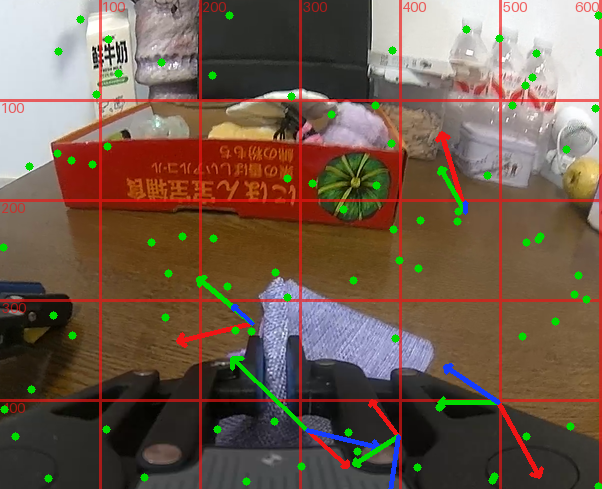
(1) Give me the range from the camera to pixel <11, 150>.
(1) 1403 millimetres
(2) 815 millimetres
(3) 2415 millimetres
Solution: 2
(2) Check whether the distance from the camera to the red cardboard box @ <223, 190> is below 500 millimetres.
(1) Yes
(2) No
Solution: 1
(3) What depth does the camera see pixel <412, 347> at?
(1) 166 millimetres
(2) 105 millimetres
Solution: 1
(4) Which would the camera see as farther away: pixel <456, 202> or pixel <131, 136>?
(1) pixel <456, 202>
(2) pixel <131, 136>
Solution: 2
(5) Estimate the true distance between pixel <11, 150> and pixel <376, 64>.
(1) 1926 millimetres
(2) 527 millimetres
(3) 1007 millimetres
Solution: 3
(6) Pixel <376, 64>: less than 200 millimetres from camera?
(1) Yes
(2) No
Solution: 2
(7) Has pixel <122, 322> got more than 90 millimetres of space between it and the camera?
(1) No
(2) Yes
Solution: 2
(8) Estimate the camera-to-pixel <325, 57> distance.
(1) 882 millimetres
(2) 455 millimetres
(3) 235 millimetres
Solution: 2
